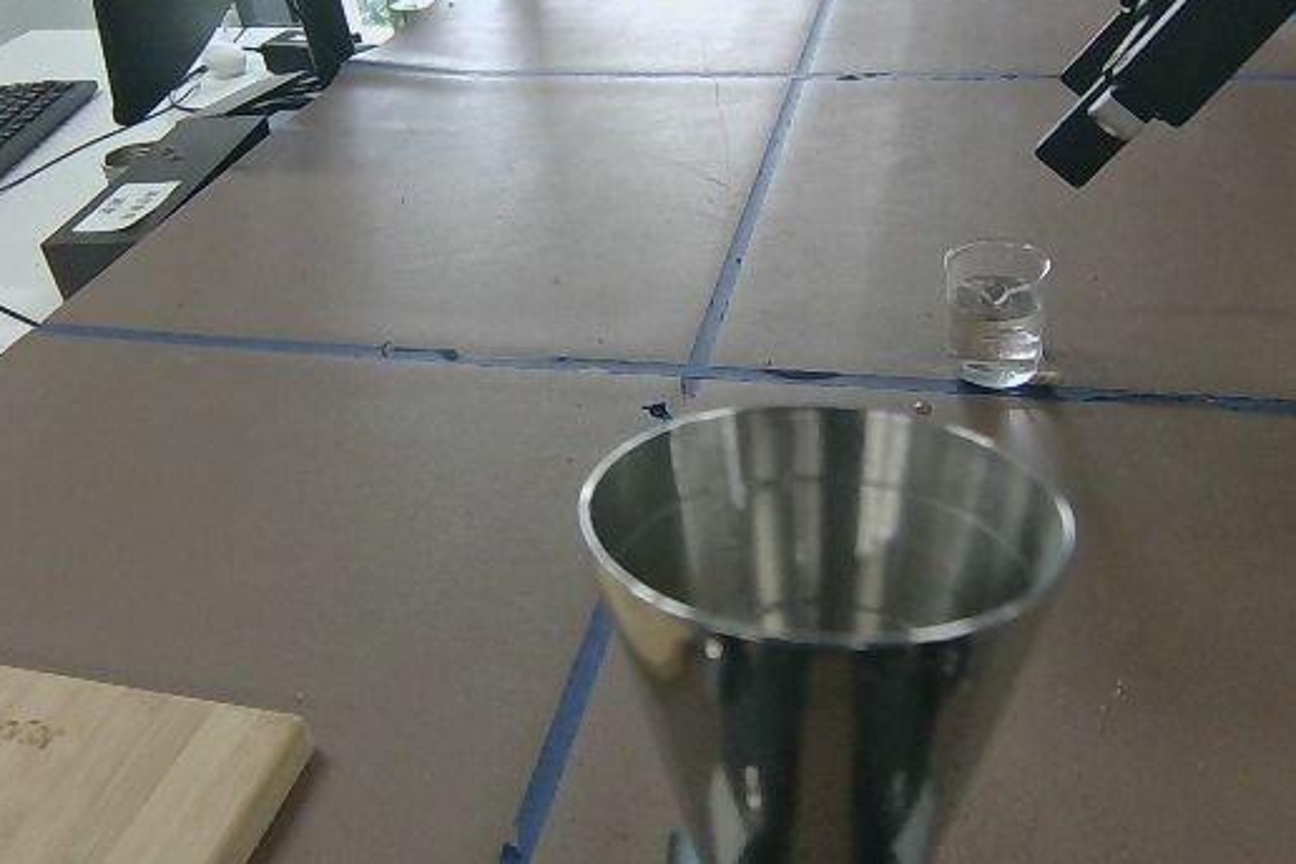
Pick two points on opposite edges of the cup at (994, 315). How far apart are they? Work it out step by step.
True span ≈ 4.5 cm
Opposite edges: (948, 315), (1043, 315)
Span in pixels = 1043 − 948 = 95 px
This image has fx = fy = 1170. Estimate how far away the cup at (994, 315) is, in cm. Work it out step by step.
Distance = focal length × true span ÷ span in pixels = 1170 × 4.5 ÷ 95 = 55.4 cm
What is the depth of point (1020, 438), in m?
0.539
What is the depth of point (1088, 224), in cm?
70.0
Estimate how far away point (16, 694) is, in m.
0.430
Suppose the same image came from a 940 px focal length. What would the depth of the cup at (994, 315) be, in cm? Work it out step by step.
Distance = focal length × true span ÷ span in pixels = 940 × 4.5 ÷ 95 = 44.5 cm
